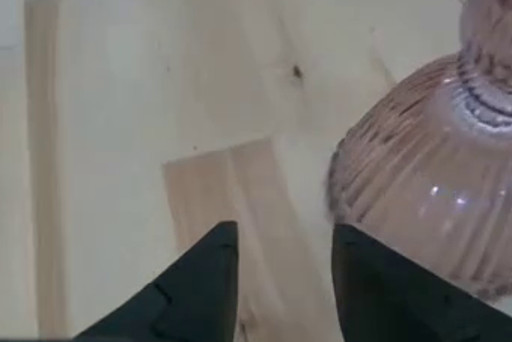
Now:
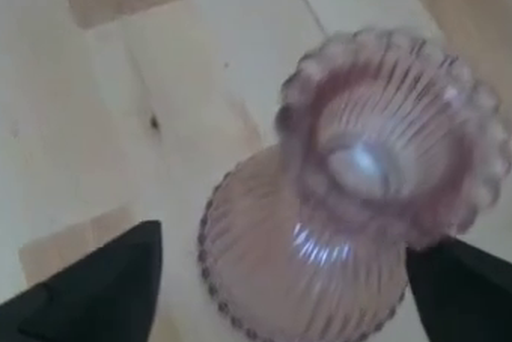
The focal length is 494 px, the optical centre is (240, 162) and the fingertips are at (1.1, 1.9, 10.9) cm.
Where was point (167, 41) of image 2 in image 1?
[312, 7]
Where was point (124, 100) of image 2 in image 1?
[269, 52]
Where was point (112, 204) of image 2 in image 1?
[252, 135]
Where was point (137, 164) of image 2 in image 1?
[278, 105]
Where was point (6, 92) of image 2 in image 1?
[163, 39]
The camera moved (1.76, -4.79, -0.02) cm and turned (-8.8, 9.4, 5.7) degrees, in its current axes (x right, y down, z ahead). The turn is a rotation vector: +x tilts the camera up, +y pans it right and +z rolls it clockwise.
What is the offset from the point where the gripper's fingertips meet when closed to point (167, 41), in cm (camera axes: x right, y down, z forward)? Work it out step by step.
Same point in image 1: (312, 7)
Lens distortion: small
Without the rotation = (312, 7) rotated by (8.8, -9.4, -5.7) degrees = (212, -82)
Parallax in y = -82 - 41 = -123 px
Pixels from centre = -82 - 162 = -244 px
Depth = (focal length * move down - pixels from centre * move ahead) / parallax = (494 * (-4.79) - (-244) * (-0.02)) / (-123) = (-2366.26 - 4.88) / (-123) = -2371.14 / (-123) = 19.3 cm
Right of the camera = (x - centre x) * depth / focal length = (167 - 240) * 19.3 / 494 = -2.9 cm
Down from the camera = (y - centre y) * depth / focal length = (41 - 162) * 19.3 / 494 = -4.7 cm
Offset = (right, down, depth) - fingertips = (-2.9, -4.7, 19.3) - (1.1, 1.9, 10.9) = (-4.0, -6.6, 8.4) cm
Would the fingertips close on that exact spot? no
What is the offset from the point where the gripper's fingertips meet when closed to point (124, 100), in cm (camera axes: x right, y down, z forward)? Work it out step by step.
Same point in image 1: (269, 52)
Lens distortion: small
Without the rotation = (269, 52) rotated by (8.8, -9.4, -5.7) degrees = (171, -30)
Parallax in y = -30 - 100 = -130 px
Pixels from centre = -30 - 162 = -192 px
Depth = (focal length * move down - pixels from centre * move ahead) / parallax = (494 * (-4.79) - (-192) * (-0.02)) / (-130) = (-2366.26 - 3.84) / (-130) = -2370.1 / (-130) = 18.2 cm
Right of the camera = (x - centre x) * depth / focal length = (124 - 240) * 18.2 / 494 = -4.3 cm
Down from the camera = (y - centre y) * depth / focal length = (100 - 162) * 18.2 / 494 = -2.3 cm
Offset = (right, down, depth) - fingertips = (-4.3, -2.3, 18.2) - (1.1, 1.9, 10.9) = (-5.4, -4.2, 7.3) cm
Would the fingertips close on that exact spot? no
